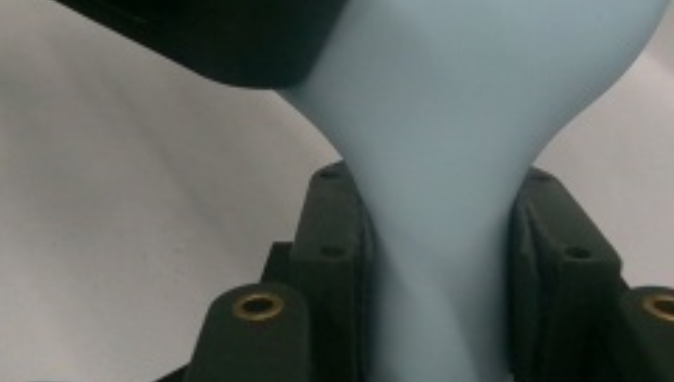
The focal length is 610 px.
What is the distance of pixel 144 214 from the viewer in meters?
0.198

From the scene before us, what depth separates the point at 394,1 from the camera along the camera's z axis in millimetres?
84

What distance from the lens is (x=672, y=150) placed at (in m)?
0.205

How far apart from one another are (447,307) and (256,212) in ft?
0.378

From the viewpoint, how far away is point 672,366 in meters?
0.060

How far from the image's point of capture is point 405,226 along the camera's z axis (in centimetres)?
9.2

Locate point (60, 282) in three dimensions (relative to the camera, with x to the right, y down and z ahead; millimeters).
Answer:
(-82, 27, 187)

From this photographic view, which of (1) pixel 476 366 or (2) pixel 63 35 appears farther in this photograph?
(2) pixel 63 35

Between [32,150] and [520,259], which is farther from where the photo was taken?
[32,150]

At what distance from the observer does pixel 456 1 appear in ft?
0.271

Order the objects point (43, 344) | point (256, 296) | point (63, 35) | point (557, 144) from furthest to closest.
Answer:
point (63, 35) → point (557, 144) → point (43, 344) → point (256, 296)

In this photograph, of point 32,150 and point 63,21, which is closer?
point 32,150

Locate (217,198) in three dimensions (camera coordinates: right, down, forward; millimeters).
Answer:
(-38, 2, 201)

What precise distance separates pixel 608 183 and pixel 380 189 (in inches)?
5.34

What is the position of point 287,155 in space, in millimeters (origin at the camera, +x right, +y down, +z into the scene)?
(-16, -12, 208)

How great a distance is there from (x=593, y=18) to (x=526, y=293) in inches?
1.57

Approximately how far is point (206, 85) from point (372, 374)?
0.156 m

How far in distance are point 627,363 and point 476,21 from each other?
0.158ft

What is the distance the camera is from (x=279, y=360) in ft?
0.212

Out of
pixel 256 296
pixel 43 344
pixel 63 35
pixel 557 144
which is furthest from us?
pixel 63 35

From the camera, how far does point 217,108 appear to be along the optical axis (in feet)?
0.720

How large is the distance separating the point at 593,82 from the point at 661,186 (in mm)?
130

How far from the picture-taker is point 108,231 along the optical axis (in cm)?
19.6
